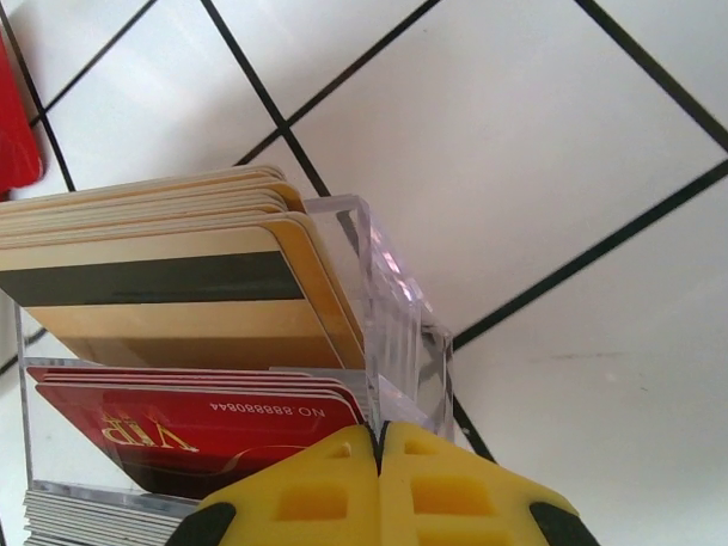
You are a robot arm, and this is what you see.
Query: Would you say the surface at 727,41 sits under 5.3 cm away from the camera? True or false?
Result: False.
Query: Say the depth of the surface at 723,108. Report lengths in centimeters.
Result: 12.3 cm.
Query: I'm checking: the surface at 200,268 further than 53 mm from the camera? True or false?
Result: True.
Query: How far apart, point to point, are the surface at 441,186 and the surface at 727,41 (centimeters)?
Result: approx 8.5 cm
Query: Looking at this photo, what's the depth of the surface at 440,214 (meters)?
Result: 0.149 m.
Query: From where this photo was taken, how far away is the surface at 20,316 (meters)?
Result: Estimated at 0.214 m.
